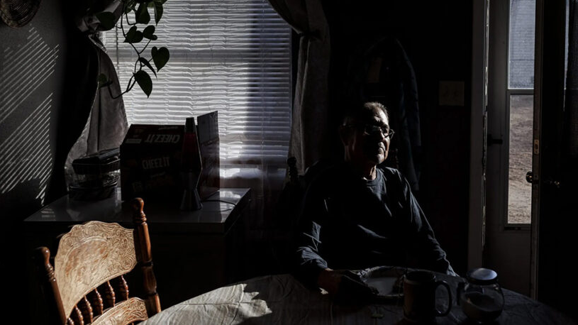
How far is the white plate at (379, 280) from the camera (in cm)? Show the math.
Edges: (358, 274), (404, 274)
Physical size ≈ 13.0 cm
Size in pixels = 404 - 358 = 46 px
Focal length ≈ 570 px
Distance from the camera = focal length * physical size / size in pixels = 570 * 13.0 / 46 = 161.1 cm
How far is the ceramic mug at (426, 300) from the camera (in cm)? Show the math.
Edges: (427, 271), (427, 324)
Physical size ≈ 12.9 cm
Size in pixels = 324 - 271 = 53 px
Distance from the camera = focal length * physical size / size in pixels = 570 * 12.9 / 53 = 138.7 cm
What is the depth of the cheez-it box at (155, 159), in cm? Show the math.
Edges: (151, 124), (151, 202)
Physical size ≈ 33.9 cm
Size in pixels = 202 - 124 = 78 px
Distance from the camera = focal length * physical size / size in pixels = 570 * 33.9 / 78 = 247.7 cm
